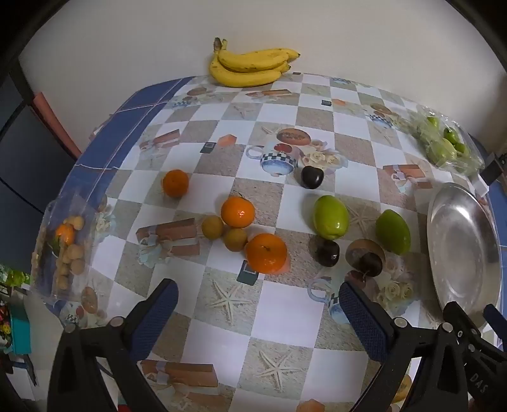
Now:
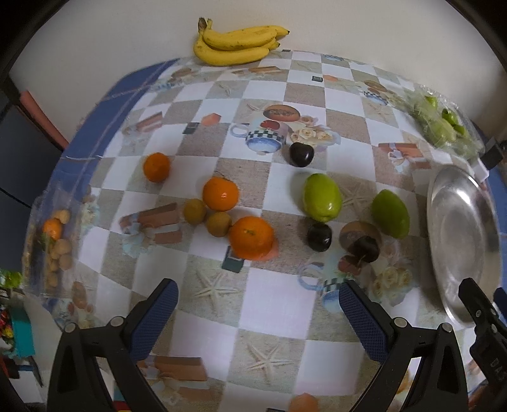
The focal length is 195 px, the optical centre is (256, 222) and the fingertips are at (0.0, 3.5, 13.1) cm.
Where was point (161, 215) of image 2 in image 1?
[179, 229]
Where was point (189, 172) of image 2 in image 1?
[207, 190]
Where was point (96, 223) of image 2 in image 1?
[112, 232]
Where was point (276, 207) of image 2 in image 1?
[288, 225]
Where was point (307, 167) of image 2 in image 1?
[317, 189]
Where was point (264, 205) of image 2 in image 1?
[277, 223]
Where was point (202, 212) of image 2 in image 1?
[221, 228]
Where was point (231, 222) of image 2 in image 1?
[247, 239]
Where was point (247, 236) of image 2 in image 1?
[262, 252]
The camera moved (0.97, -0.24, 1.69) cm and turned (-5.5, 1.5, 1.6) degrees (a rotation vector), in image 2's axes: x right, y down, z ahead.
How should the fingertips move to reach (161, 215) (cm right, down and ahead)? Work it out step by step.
Match in image 1: (179, 229)
Lens distortion: too large to triangulate
Depth ≈ 21.1 cm
Right of the camera ≈ -11.3 cm
Down from the camera ≈ -0.9 cm
From the fingertips = (right, down, depth) - fingertips = (-11.3, -0.9, 21.1) - (0.0, 3.5, 13.1) = (-11.3, -4.4, 8.0) cm
Between the fingers? no
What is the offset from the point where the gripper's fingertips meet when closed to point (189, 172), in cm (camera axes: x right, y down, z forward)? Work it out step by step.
Match in image 1: (207, 190)
Lens distortion: too large to triangulate
Depth ≈ 22.8 cm
Right of the camera ≈ -8.4 cm
Down from the camera ≈ -6.3 cm
From the fingertips = (right, down, depth) - fingertips = (-8.4, -6.3, 22.8) - (0.0, 3.5, 13.1) = (-8.4, -9.8, 9.7) cm
Between the fingers? no
